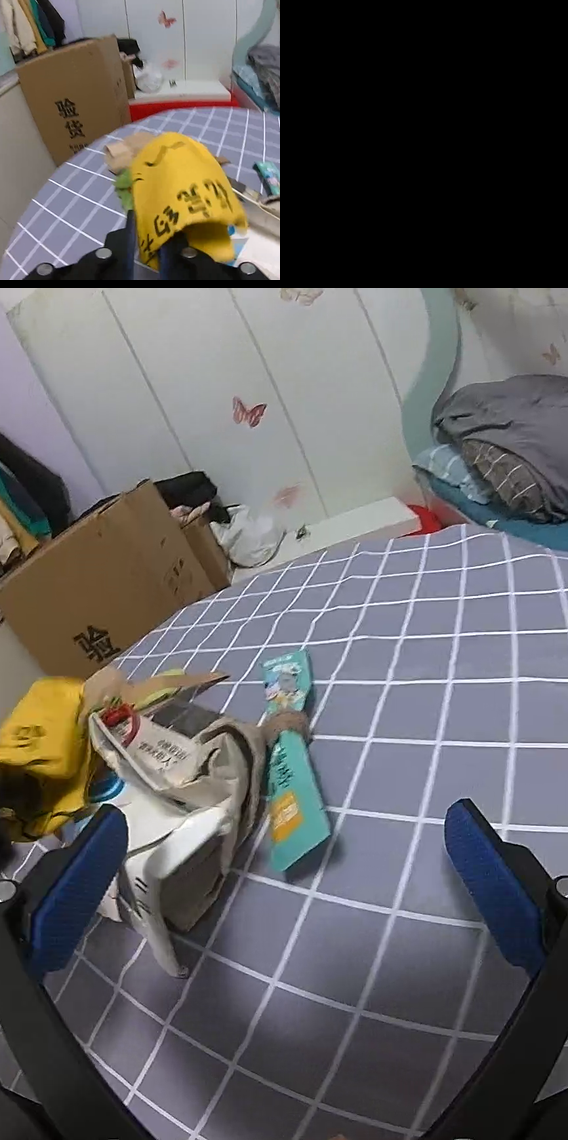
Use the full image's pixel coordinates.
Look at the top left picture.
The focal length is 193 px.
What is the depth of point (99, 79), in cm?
74.0
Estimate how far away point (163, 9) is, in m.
1.011
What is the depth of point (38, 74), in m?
0.707
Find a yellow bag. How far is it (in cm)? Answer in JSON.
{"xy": [183, 190], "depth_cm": 9.5}
